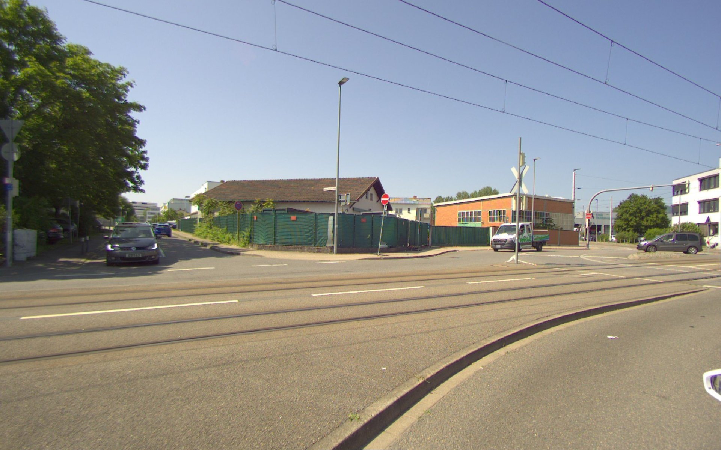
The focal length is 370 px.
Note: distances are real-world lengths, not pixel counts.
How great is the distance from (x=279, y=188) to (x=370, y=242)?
24310mm

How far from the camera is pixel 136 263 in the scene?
1354 centimetres

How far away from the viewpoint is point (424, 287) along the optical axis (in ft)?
27.6

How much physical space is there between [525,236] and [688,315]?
2425 centimetres

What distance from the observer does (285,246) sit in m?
21.3

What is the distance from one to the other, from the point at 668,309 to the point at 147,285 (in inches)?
416

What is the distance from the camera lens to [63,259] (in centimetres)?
1383

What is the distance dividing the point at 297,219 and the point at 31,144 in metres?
13.7

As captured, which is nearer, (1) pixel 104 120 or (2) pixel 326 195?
(1) pixel 104 120

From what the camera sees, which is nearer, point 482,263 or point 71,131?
point 482,263

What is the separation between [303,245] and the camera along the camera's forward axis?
21093mm

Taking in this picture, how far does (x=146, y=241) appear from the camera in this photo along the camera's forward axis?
1450 cm

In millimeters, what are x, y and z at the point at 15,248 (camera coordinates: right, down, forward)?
(-12817, 725, 13632)

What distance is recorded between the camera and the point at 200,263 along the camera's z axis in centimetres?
1365

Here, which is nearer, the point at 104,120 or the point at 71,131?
the point at 71,131

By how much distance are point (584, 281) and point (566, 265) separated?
5479 mm

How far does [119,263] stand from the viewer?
13.3 metres

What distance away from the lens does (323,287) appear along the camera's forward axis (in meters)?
8.08

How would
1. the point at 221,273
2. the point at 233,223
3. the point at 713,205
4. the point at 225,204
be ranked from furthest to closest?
the point at 713,205, the point at 225,204, the point at 233,223, the point at 221,273

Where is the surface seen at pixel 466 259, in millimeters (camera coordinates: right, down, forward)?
(5101, 1492, 18165)

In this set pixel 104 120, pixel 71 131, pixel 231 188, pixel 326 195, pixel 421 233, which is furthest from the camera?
pixel 231 188

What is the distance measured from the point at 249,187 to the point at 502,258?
1343 inches

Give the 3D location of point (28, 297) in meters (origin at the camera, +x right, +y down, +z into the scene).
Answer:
(-5.77, 1.15, 6.36)
